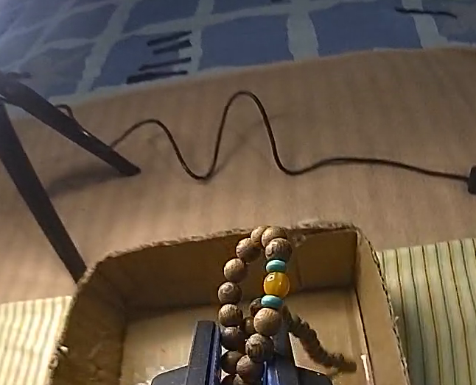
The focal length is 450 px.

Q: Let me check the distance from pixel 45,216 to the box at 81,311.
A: 0.103 m.
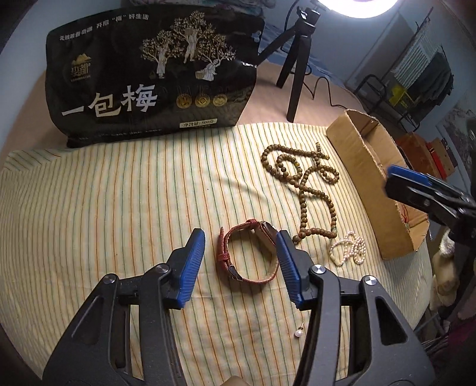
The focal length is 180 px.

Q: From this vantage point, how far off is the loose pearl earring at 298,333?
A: 0.135 m.
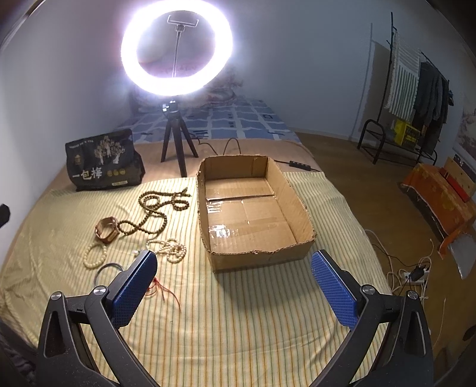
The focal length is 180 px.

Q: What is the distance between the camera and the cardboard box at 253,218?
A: 0.359 m.
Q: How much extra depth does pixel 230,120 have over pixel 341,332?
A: 0.722 m.
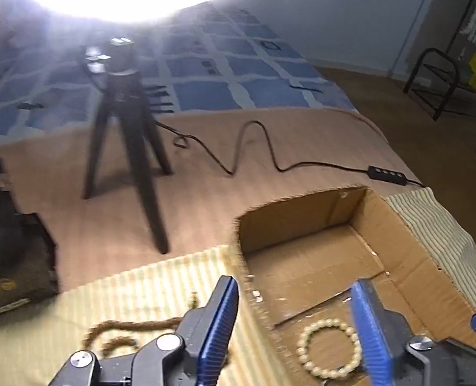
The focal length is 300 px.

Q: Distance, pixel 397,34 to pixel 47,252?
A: 2.113 m.
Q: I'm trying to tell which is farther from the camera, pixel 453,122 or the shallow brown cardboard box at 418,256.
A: Pixel 453,122.
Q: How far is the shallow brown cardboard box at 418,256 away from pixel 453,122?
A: 1.814 m.
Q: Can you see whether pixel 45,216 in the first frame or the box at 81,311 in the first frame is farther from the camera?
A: Pixel 45,216 in the first frame.
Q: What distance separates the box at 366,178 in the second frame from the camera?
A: 0.230 m.
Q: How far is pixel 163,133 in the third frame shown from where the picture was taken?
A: 0.730 m.
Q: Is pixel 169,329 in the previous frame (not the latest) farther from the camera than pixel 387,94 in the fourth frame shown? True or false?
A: False.
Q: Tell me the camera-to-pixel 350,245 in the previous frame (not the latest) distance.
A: 0.312 m.
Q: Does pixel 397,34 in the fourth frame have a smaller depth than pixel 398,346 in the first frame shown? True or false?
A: False.
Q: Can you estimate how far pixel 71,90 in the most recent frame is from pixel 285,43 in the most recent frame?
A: 0.685 m.
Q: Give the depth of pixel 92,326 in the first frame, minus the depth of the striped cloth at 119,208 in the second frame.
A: 0.109 m.
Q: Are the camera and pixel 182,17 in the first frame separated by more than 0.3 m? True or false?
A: True.
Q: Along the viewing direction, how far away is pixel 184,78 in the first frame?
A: 0.504 m.
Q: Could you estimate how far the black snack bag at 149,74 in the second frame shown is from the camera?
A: 0.138 m.
